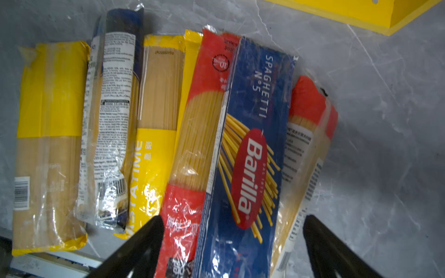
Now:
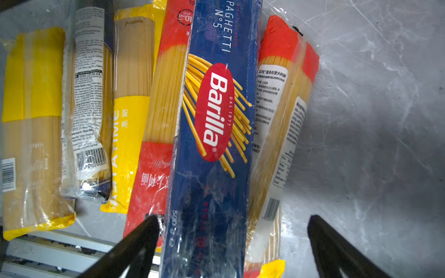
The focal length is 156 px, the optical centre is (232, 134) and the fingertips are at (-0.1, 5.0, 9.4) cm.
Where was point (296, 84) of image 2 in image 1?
[318, 147]
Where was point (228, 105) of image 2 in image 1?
[262, 172]
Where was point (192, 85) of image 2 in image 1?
[230, 149]
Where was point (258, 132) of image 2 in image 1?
[281, 190]
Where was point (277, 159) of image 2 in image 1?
[295, 217]
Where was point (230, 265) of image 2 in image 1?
out of view
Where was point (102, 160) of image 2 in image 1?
[122, 191]
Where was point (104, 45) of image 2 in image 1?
[133, 74]
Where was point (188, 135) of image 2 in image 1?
[223, 199]
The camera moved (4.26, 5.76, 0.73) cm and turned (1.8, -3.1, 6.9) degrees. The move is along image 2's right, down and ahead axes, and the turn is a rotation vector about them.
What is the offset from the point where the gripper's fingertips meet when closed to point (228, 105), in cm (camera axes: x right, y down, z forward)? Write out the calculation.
In image 1: (262, 172)
Lens distortion: small
With the camera's turn undone = (262, 172) rotated by (-1.8, 3.1, -6.9) degrees = (276, 173)
Parallax in y = 173 - 105 = 68 px
Pixels from centre = 173 - 134 = 39 px
Depth = (focal length * move down - pixels from centre * move ahead) / parallax = (156 * 5.76 - 39 * 0.73) / 68 = (898.56 - 28.47) / 68 = 870.09 / 68 = 12.8 cm
Right of the camera ≈ -0.3 cm
Down from the camera ≈ -2.2 cm
From the fingertips = (right, down, depth) - fingertips = (-0.3, -2.2, 12.8) - (-0.1, 5.0, 9.4) = (-0.2, -7.2, 3.4) cm
If I closed now, would that point be between the fingertips? no
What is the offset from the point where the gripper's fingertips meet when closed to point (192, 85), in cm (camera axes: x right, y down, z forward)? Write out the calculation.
In image 1: (230, 149)
Lens distortion: small
With the camera's turn undone = (230, 149) rotated by (-1.8, 3.1, -6.9) degrees = (241, 154)
Parallax in y = 154 - 85 = 69 px
Pixels from centre = 154 - 134 = 20 px
Depth = (focal length * move down - pixels from centre * move ahead) / parallax = (156 * 5.76 - 20 * 0.73) / 69 = (898.56 - 14.6) / 69 = 883.96 / 69 = 12.8 cm
Right of the camera ≈ -3.3 cm
Down from the camera ≈ -3.7 cm
From the fingertips = (right, down, depth) - fingertips = (-3.3, -3.7, 12.8) - (-0.1, 5.0, 9.4) = (-3.2, -8.7, 3.4) cm
If I closed now, would that point be between the fingertips? no
